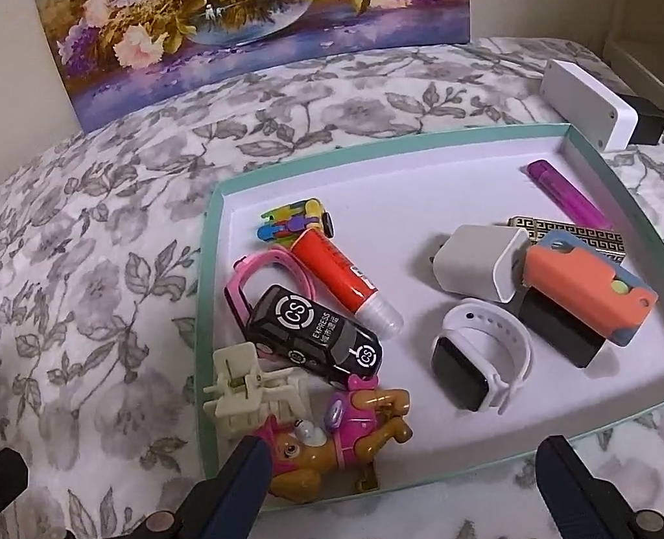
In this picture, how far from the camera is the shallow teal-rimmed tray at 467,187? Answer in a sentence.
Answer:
The scene depth at the shallow teal-rimmed tray at 467,187 is 28.1 cm.
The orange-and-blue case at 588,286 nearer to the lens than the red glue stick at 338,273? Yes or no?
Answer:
yes
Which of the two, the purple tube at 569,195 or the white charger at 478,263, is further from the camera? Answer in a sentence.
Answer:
For the purple tube at 569,195 versus the white charger at 478,263, the deeper object is the purple tube.
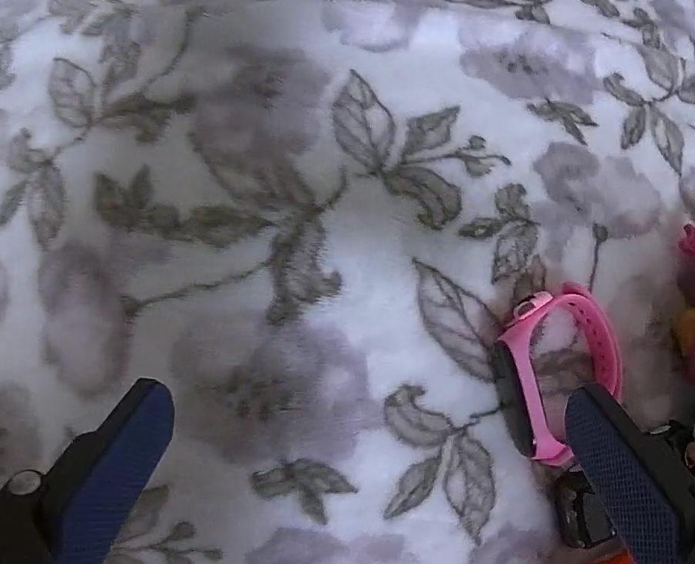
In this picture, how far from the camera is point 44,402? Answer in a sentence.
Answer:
The scene depth at point 44,402 is 15.8 cm.
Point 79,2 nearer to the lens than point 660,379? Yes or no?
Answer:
no
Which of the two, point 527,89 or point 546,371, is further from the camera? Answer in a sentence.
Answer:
For point 527,89 versus point 546,371, the deeper object is point 527,89.
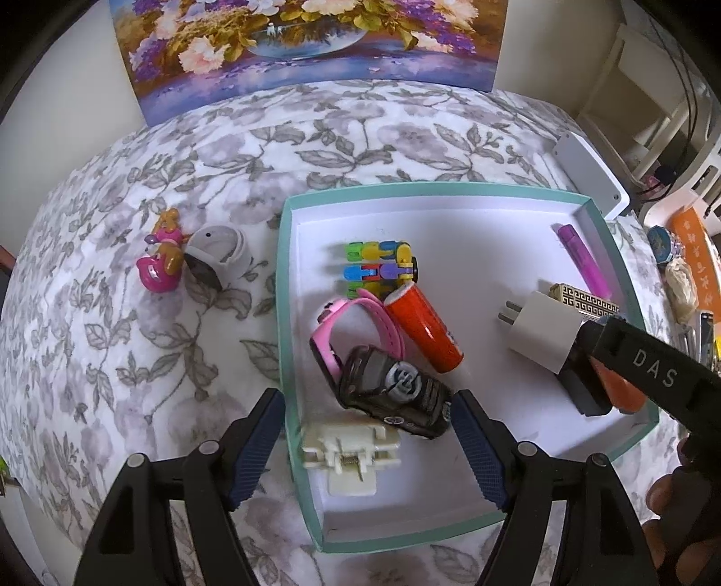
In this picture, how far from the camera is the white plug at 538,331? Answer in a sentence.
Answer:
The scene depth at the white plug at 538,331 is 14.6 cm.
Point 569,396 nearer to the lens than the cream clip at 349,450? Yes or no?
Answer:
no
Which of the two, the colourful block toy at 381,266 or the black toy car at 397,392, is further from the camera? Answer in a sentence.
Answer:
For the colourful block toy at 381,266 versus the black toy car at 397,392, the deeper object is the colourful block toy.
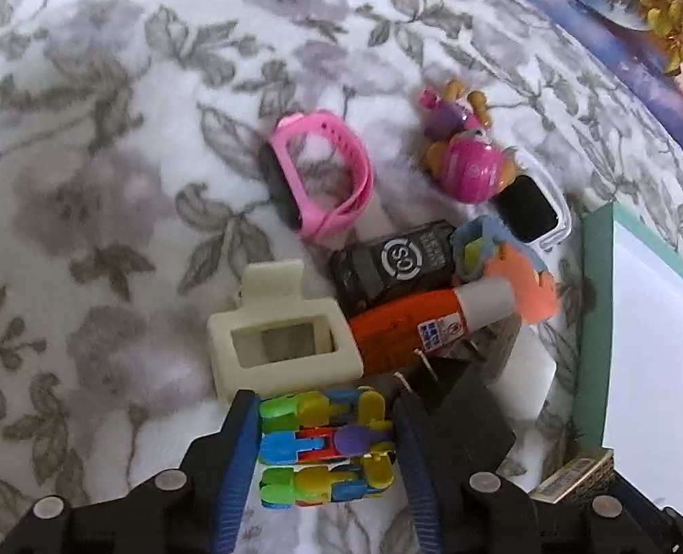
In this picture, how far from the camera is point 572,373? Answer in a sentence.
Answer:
The scene depth at point 572,373 is 22.5 cm.
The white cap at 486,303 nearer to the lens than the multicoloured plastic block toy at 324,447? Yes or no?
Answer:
no
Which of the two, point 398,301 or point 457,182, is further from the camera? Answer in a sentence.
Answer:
For point 398,301 versus point 457,182, the deeper object is point 457,182.
